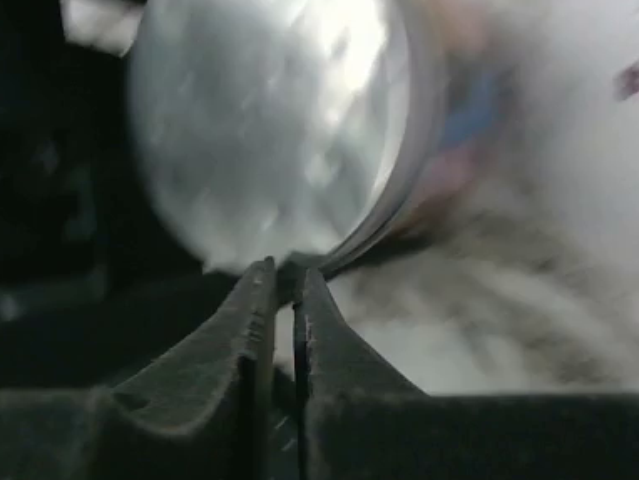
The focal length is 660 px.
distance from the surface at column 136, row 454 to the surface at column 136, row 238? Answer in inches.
6.1 in

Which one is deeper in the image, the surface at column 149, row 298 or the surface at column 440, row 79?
The surface at column 149, row 298

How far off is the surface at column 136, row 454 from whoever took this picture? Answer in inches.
1.7 in

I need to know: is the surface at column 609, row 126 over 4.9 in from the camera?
Yep

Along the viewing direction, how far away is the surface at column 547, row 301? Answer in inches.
7.3 in

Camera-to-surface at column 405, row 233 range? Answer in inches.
8.1 in

